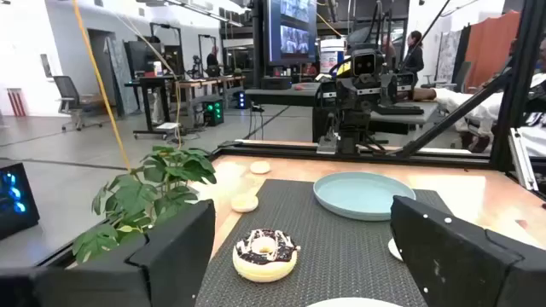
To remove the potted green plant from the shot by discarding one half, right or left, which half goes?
left

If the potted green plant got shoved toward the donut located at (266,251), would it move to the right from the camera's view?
yes

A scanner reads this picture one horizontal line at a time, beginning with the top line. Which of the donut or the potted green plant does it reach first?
the potted green plant

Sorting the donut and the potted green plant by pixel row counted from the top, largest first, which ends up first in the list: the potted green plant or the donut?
the donut

